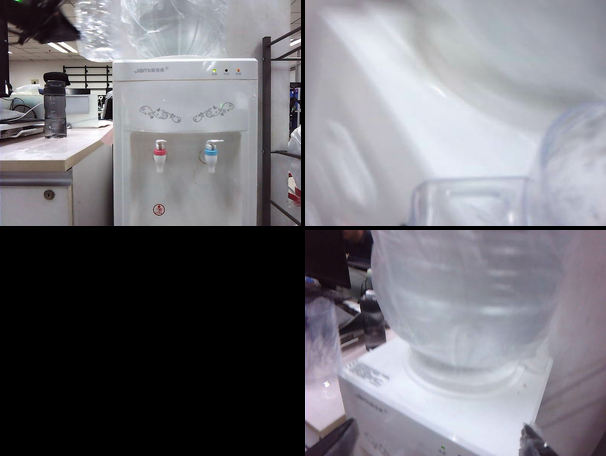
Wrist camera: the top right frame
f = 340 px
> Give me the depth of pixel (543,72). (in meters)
0.259
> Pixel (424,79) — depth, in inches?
10.7
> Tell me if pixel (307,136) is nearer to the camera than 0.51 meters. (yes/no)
yes
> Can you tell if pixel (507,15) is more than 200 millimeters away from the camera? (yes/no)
yes
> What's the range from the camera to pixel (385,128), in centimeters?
24.3
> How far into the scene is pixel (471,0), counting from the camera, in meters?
0.252
